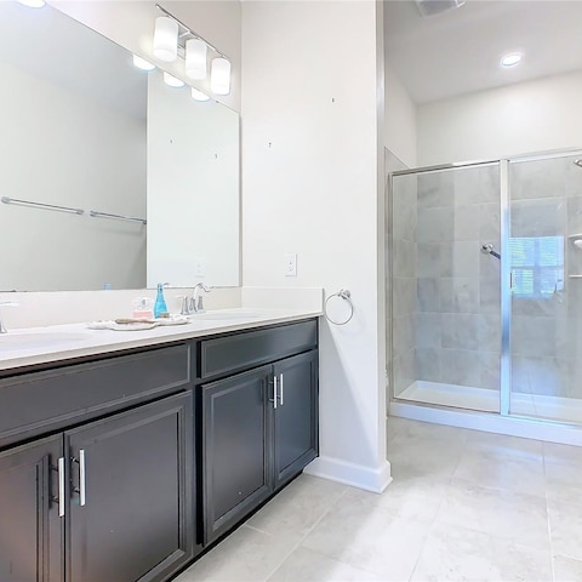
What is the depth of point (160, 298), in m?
1.79
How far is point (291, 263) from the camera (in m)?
2.19
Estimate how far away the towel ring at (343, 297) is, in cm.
202.9
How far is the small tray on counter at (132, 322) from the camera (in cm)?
146.4
